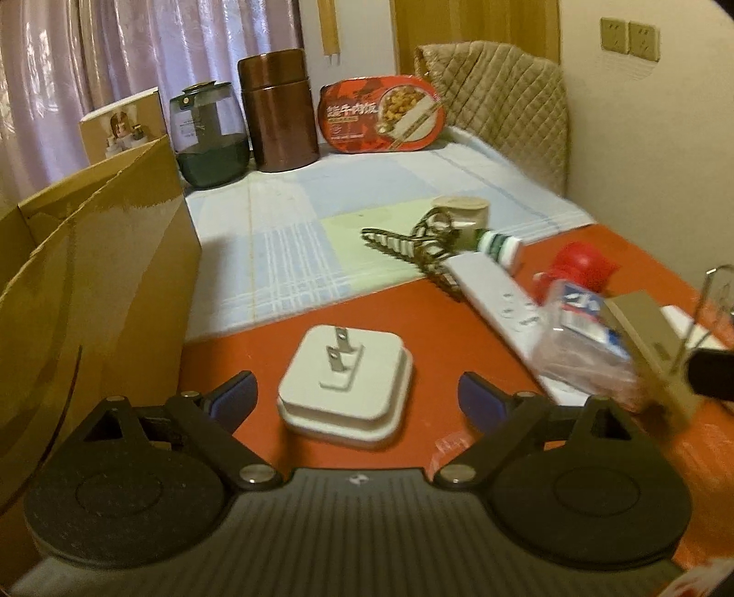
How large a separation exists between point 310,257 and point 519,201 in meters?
0.248

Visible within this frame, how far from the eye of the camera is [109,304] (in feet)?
0.434

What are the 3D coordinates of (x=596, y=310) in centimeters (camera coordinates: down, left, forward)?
(1.0, -12.9, 15.4)

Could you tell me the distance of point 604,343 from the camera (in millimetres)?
139

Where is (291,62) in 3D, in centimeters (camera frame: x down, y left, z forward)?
(-34.3, 10.1, 42.4)

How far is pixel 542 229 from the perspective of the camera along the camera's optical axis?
0.306 m

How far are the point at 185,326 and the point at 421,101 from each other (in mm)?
476

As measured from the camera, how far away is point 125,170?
166 mm

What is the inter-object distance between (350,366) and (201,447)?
0.104m

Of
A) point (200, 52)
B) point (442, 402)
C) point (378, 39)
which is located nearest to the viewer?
point (442, 402)

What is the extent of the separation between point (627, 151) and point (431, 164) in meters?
0.580

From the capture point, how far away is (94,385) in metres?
0.105

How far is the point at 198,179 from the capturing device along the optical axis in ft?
1.552

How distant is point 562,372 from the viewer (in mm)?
156

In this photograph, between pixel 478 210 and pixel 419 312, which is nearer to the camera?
pixel 419 312

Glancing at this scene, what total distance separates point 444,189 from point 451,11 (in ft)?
1.570

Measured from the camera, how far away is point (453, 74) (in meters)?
0.546

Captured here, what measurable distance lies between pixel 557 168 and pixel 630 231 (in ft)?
0.834

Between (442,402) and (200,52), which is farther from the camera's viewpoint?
(200,52)

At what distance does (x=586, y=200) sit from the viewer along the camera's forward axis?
77.3 centimetres

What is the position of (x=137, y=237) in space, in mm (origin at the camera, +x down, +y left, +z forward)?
(-33, 136, 176)

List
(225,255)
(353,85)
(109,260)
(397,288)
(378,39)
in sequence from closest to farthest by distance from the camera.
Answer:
(109,260)
(397,288)
(225,255)
(353,85)
(378,39)

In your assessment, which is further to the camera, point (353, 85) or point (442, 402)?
point (353, 85)
